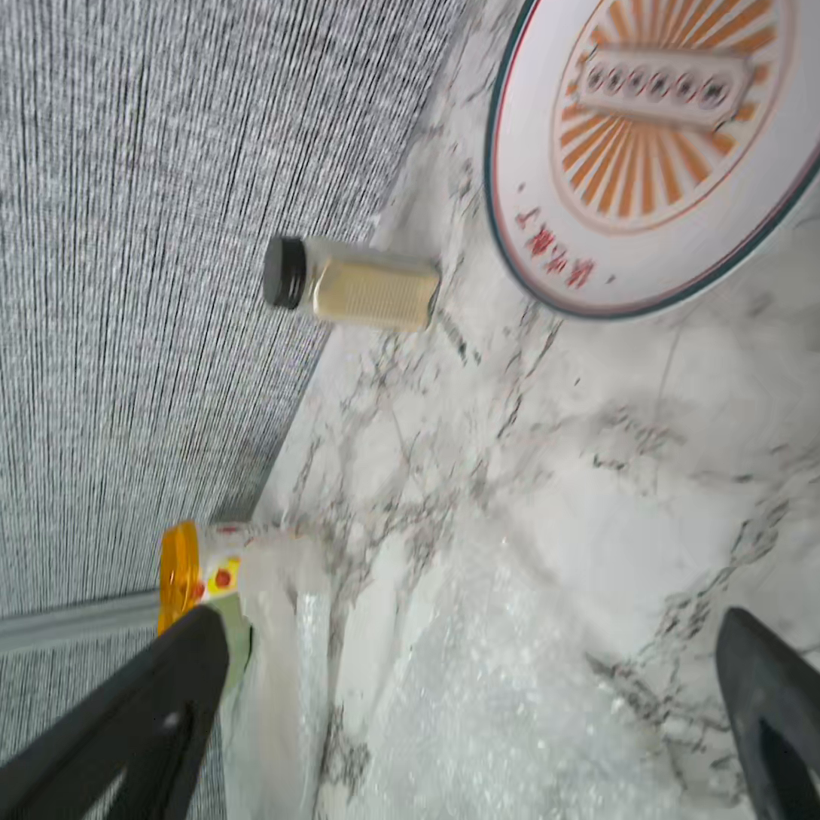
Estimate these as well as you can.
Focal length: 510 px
- What's the remaining forward stroke to the small jar at (341, 281)? Tell me briefly.
- About 230 millimetres.
- gap between jaw tips and the top plate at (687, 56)? Tell me briefly.
- Something like 216 millimetres.
- How far do I shift left or right to line up with the small jar at (341, 281)? Tell me briefly.
- Best guess: 81 millimetres to the left.
